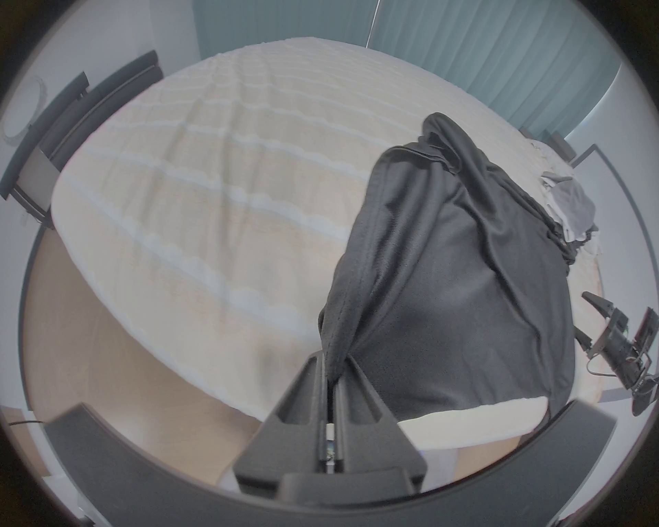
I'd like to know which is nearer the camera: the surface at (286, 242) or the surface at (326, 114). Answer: the surface at (286, 242)
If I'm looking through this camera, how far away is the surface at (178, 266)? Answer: 11.4 cm
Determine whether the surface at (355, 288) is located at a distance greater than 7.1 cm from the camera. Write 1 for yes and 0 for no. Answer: 1
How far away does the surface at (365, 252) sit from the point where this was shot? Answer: 13.1 cm
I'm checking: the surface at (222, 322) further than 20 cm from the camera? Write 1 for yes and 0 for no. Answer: 0
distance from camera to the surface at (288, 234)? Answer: 13.5 cm
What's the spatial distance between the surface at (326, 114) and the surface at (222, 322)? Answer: 27.4 cm
